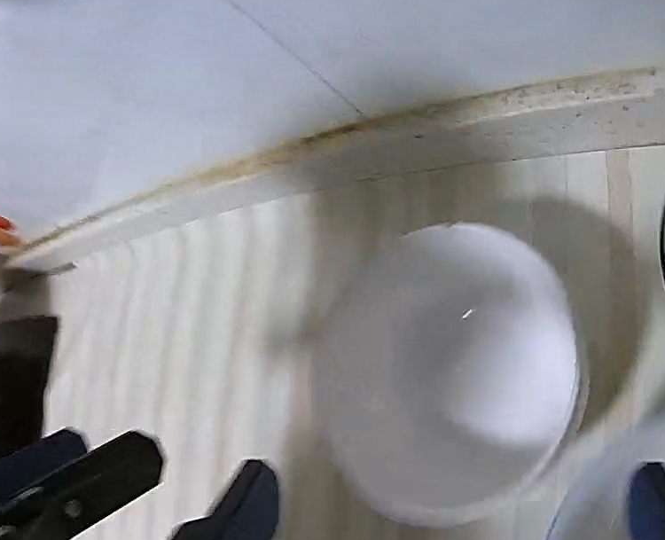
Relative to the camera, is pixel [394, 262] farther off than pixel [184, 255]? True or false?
false
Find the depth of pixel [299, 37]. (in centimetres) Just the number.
22.6
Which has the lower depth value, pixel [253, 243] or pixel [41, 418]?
pixel [253, 243]
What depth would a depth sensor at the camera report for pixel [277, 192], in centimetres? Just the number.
35.9
